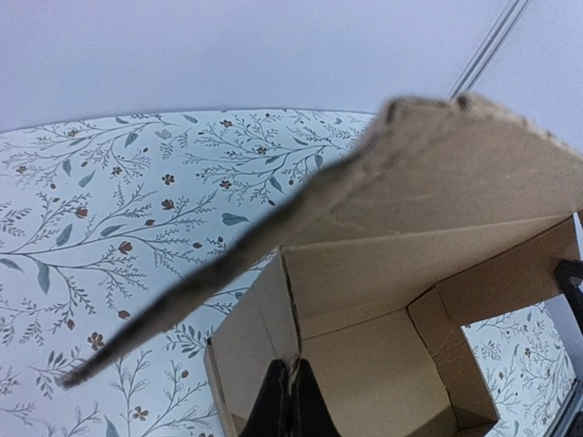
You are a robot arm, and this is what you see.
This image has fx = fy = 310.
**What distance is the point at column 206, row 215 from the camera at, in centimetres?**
about 35.8 cm

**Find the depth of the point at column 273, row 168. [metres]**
about 0.437 m

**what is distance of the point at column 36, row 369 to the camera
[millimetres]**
about 198 mm

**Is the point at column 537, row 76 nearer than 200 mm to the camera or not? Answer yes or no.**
no

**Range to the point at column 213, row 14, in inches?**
about 13.5 in

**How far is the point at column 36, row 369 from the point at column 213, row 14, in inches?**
about 17.9 in

